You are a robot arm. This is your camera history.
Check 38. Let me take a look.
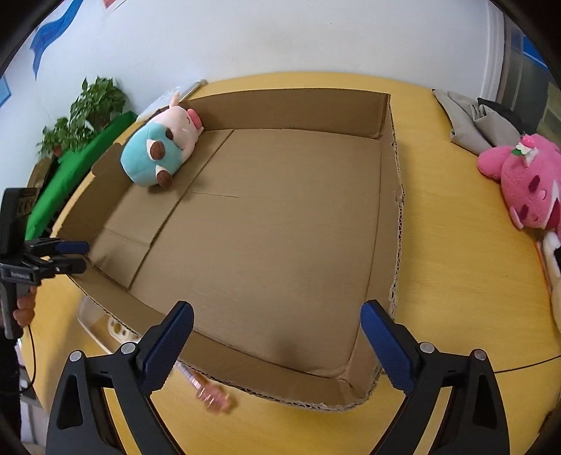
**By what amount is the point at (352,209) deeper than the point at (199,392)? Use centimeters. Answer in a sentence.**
In this image, the point at (352,209) is behind the point at (199,392) by roughly 6.2 centimeters.

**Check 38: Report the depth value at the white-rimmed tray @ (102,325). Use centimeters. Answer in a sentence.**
The depth at the white-rimmed tray @ (102,325) is 18.7 centimeters.

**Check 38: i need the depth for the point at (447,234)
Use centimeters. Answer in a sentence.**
From the look of it, the point at (447,234) is 18.6 centimeters from the camera.

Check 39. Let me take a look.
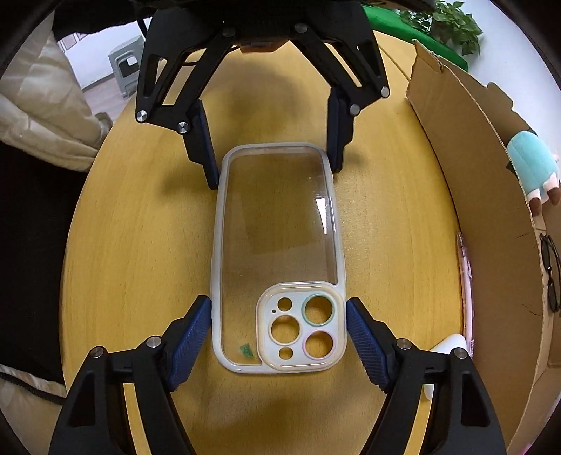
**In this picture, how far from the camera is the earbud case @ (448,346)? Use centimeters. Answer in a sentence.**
In camera coordinates, the earbud case @ (448,346) has a depth of 9.9 centimeters.

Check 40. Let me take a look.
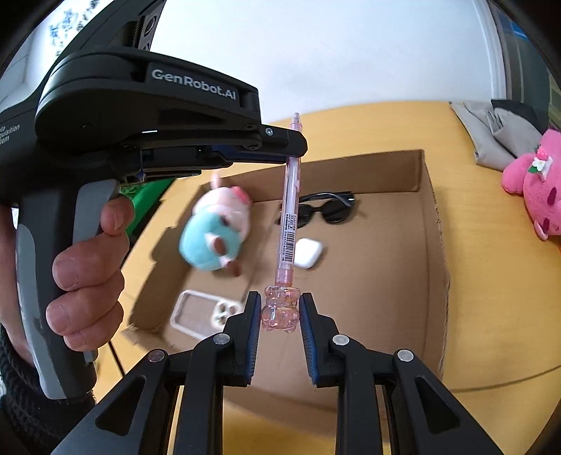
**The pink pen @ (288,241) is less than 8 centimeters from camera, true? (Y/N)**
N

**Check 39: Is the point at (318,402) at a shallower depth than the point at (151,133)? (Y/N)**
Y

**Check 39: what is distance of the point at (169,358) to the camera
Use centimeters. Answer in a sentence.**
From the lens, the point at (169,358) is about 6.6 centimeters away.

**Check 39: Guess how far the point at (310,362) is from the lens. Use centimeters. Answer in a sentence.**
The range from the camera to the point at (310,362) is 10.2 centimeters.

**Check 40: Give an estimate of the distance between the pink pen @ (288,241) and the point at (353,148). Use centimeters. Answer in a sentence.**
The Euclidean distance from the pink pen @ (288,241) to the point at (353,148) measures 44.3 centimeters.

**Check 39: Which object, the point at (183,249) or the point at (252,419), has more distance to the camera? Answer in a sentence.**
Between the point at (183,249) and the point at (252,419), the one lying at greater depth is the point at (183,249).

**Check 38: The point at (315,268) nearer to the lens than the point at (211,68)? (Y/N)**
Y

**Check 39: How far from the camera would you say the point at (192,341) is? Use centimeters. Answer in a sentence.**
The depth at the point at (192,341) is 8.4 centimeters.

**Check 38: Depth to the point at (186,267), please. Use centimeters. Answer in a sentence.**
From the look of it, the point at (186,267) is 20.3 centimeters from the camera.

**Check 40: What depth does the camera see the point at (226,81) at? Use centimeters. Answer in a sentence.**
The z-distance from the camera to the point at (226,81) is 6.1 centimeters.

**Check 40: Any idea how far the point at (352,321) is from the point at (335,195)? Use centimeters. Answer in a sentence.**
The Euclidean distance from the point at (352,321) to the point at (335,195) measures 20.7 centimeters.

